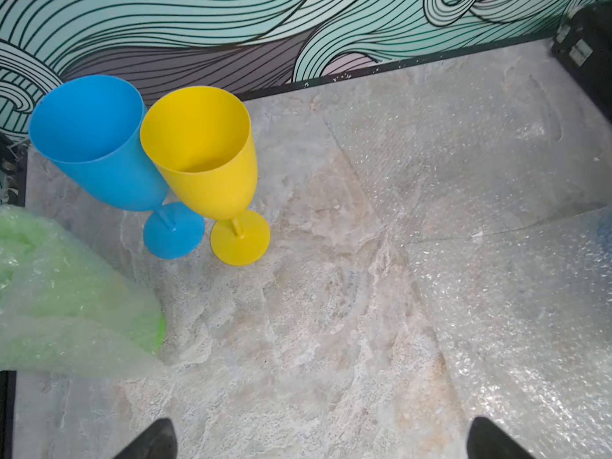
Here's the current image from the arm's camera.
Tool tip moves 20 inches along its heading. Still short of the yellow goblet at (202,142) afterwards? No.
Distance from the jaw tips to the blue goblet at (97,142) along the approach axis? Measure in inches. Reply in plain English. The blue goblet at (97,142) lies ahead of the gripper tips, along the gripper axis, by 8.8 inches.
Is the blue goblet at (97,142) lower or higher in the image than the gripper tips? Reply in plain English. In the image, the blue goblet at (97,142) appears higher than the gripper tips.
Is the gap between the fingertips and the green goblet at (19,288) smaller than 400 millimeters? Yes.
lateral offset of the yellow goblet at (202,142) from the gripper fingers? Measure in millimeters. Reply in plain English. The lateral move that lines the hand up with the yellow goblet at (202,142) is 111 millimeters to the left.
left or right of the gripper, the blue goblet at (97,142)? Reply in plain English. With the gripper as reference, the blue goblet at (97,142) sits to the left.
